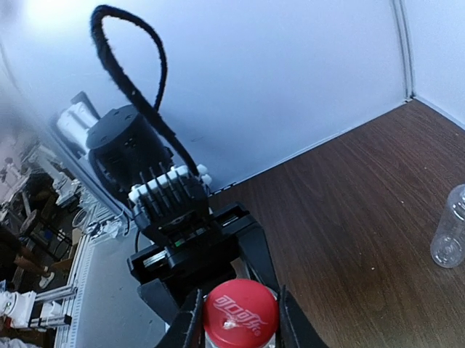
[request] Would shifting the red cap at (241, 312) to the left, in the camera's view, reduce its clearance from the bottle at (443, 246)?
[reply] no
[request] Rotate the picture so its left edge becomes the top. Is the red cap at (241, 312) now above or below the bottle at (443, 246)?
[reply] above
